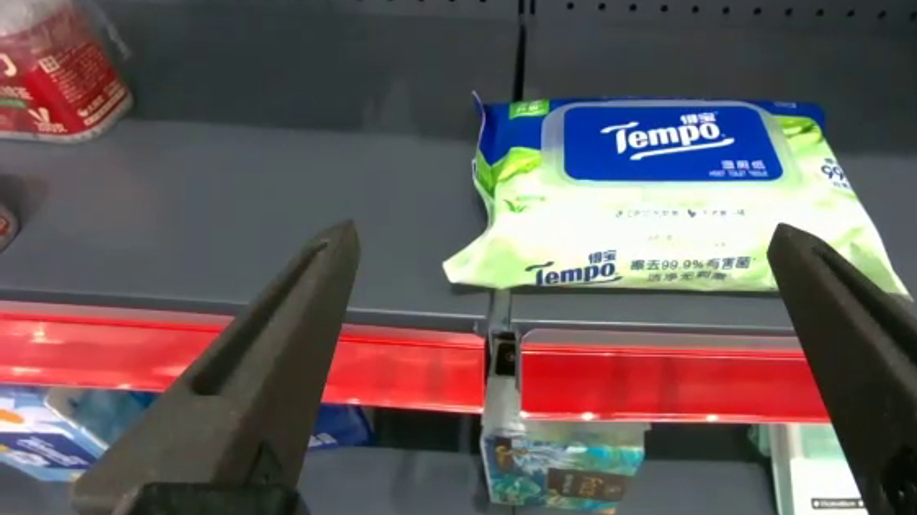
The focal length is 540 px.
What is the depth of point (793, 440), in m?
0.55
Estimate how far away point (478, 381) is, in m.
0.25
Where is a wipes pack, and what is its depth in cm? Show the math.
Location: (641, 190)
Edges: (478, 192), (854, 197)
Size in pixels = √((854 - 478)² + (197 - 192)²) = 376 px
Actual size ≈ 16.8 cm
Distance from the camera = focal length × actual size / size in pixels = 540 × 16.8 / 376 = 24.1 cm
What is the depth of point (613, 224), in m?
0.23
